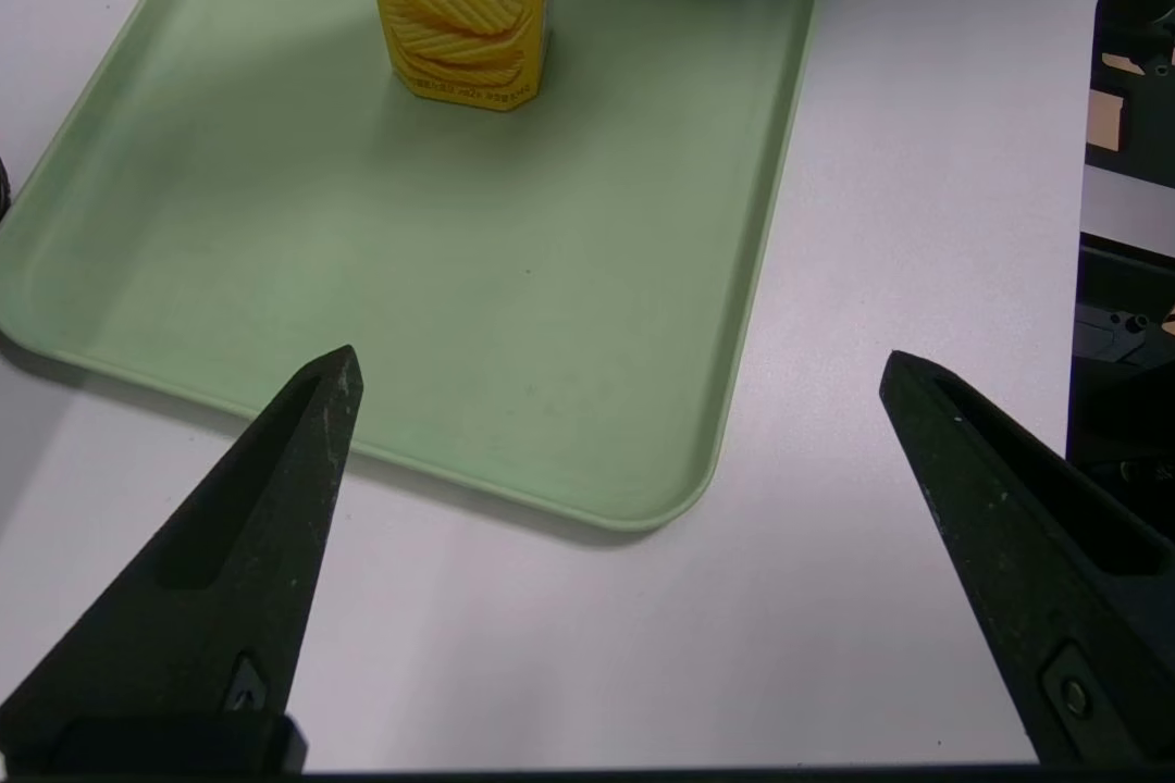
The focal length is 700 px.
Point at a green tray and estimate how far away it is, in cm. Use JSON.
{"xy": [273, 213], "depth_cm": 27.2}
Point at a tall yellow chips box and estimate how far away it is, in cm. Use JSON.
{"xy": [467, 45], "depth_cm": 25.9}
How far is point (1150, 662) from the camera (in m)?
0.067
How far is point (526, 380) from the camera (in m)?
0.262
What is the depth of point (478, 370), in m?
0.262
